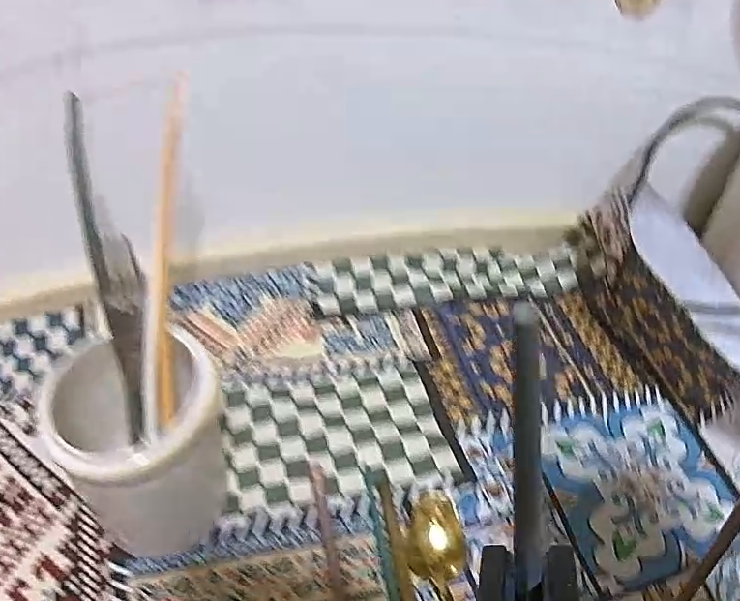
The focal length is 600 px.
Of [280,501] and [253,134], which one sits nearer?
[280,501]

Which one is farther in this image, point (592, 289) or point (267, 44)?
point (592, 289)

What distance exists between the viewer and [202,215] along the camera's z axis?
413 millimetres

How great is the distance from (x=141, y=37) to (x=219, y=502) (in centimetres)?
27.3

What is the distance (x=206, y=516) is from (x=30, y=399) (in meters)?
0.177

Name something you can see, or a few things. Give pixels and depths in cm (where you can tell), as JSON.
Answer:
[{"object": "thin grey chopstick", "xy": [526, 422], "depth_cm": 12.8}, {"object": "white cup", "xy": [139, 436]}, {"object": "gold spoon", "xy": [434, 543], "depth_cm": 28.3}]

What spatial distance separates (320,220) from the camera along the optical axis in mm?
446

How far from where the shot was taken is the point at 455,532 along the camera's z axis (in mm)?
291

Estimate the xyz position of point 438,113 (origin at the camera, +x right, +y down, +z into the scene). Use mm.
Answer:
(43, -135, 415)

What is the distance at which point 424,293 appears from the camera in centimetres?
45.6

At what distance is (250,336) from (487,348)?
0.169 m

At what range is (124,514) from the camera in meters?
0.251

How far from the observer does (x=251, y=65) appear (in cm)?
35.6

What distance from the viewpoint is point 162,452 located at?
0.235 meters

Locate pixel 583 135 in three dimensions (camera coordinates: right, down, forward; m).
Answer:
(0.166, -0.140, 0.455)

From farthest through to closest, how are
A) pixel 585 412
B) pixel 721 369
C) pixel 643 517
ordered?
pixel 585 412
pixel 721 369
pixel 643 517

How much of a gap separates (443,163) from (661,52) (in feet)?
0.657

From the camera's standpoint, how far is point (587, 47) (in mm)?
402
